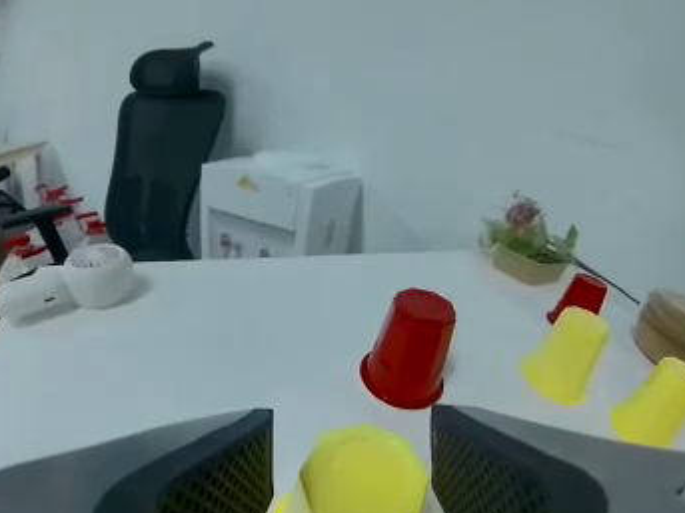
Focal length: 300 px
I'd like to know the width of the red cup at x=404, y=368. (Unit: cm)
5.5cm
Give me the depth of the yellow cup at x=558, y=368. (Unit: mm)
245mm
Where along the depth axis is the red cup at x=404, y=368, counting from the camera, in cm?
21.8cm
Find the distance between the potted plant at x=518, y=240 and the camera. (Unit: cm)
53.2cm
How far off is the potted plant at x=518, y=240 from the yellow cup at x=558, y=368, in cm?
33.7cm
